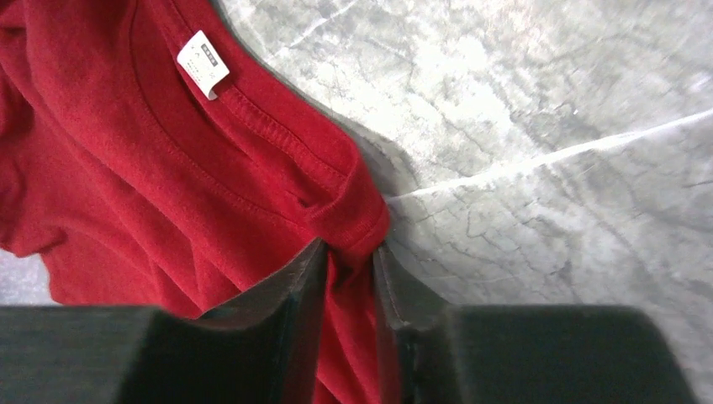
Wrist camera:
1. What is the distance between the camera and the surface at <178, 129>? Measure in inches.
6.9 inches
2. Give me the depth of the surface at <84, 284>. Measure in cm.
33.2 centimeters
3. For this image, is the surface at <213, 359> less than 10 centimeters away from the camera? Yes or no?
yes
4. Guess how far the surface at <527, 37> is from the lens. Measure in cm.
10.8 centimeters
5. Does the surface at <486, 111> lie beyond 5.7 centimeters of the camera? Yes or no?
yes
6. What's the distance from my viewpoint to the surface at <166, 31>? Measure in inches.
6.8 inches
